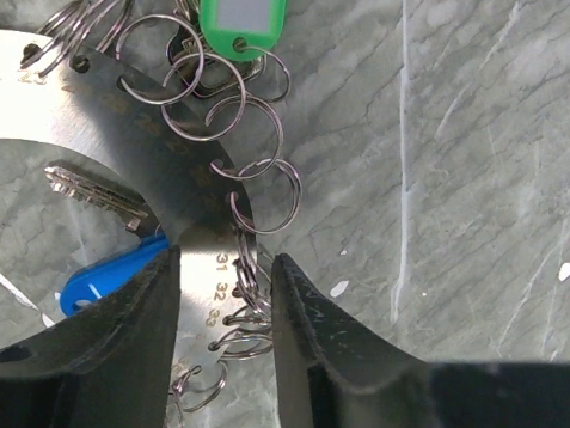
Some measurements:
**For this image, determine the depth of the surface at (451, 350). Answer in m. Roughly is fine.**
approximately 0.23 metres

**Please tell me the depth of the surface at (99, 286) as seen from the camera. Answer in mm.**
approximately 153 millimetres

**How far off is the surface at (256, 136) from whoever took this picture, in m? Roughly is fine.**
approximately 0.15 metres

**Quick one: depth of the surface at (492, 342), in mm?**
approximately 236 millimetres

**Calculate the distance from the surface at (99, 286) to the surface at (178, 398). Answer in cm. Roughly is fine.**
approximately 6 centimetres

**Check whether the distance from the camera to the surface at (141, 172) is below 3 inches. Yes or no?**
no

